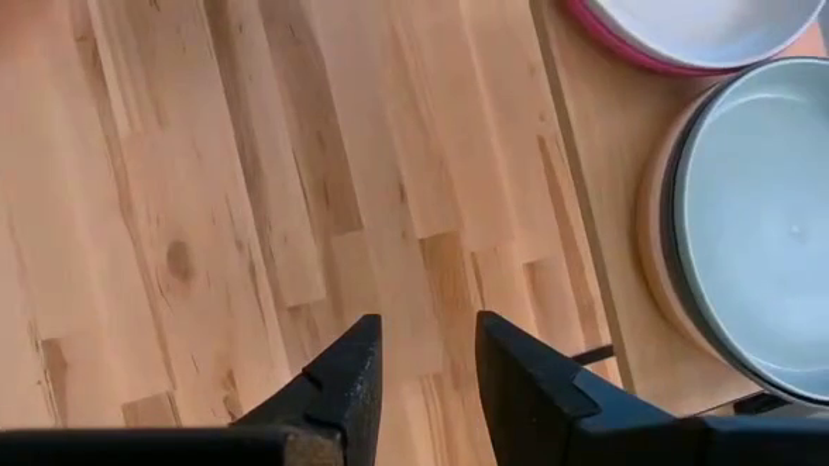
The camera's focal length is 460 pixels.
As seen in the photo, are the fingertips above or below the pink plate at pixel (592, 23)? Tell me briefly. The fingertips appear below the pink plate at pixel (592, 23) in the photo.
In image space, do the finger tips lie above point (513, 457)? Yes.
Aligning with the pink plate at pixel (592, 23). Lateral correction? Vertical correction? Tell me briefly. Move 105mm to the right and 88mm up to align with the pink plate at pixel (592, 23).
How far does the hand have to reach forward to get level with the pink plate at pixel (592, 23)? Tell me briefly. Something like 187mm.
